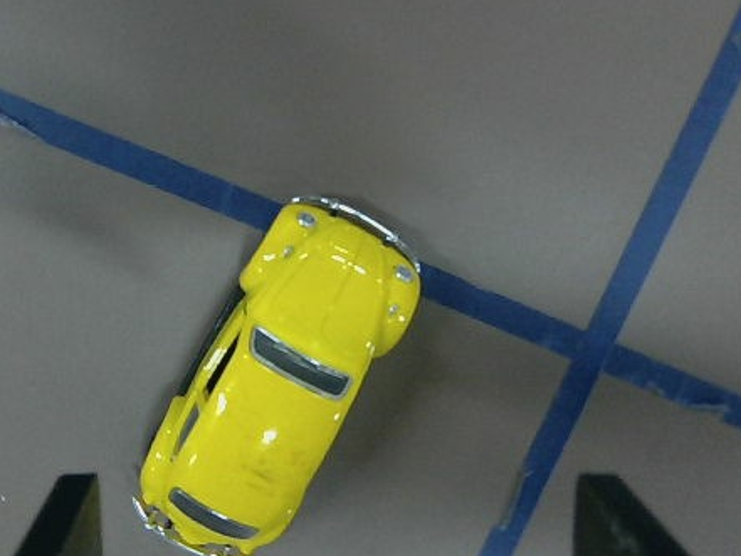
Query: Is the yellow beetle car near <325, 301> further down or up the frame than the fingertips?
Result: up
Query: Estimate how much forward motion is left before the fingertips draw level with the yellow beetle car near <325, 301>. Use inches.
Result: about 2.0 inches
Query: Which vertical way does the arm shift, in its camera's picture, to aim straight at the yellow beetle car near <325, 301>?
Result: up
